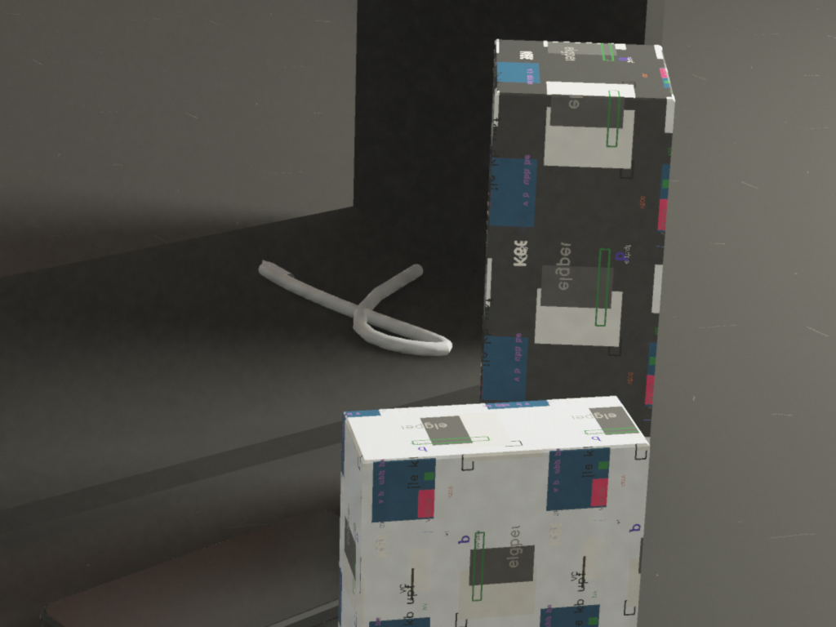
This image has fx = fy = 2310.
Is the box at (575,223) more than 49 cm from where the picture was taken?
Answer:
yep
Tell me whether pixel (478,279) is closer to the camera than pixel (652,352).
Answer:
nope
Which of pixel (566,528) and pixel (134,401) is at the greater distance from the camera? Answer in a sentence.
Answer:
Ranking pixel (566,528) and pixel (134,401) by depth, the farther comes out as pixel (134,401).
